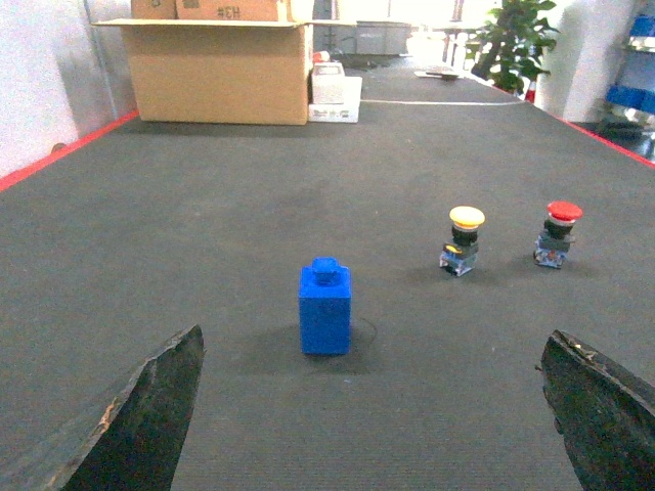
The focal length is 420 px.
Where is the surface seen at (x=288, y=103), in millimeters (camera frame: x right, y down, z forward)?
(-126, -401, 1077)

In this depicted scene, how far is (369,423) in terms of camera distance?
32.6 centimetres

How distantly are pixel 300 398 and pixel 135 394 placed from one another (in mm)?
290

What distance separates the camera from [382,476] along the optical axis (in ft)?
0.96

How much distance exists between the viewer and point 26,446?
308mm

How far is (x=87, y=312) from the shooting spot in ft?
1.44

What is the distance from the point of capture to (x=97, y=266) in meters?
0.52

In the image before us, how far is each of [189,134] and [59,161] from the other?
292 millimetres

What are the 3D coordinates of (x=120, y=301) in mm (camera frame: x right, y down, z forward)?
(-239, 49, 456)

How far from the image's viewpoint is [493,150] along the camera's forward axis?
3.163 ft

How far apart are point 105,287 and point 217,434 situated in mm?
259

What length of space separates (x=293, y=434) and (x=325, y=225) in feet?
1.16

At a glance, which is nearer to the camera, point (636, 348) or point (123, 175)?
point (636, 348)

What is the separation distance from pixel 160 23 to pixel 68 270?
700 millimetres

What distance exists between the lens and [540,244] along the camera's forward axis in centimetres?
51.4

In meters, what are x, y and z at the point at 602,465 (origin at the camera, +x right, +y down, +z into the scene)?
(0.051, 0.040, 0.079)

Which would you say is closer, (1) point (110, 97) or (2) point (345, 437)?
(2) point (345, 437)

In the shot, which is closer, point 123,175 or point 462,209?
point 462,209

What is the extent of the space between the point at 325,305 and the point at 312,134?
2.536 feet

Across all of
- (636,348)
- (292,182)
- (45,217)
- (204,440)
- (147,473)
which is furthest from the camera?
(292,182)

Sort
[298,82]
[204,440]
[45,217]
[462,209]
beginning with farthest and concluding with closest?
[298,82]
[45,217]
[462,209]
[204,440]

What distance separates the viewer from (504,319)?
0.43m

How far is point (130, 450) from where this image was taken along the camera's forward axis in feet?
0.23
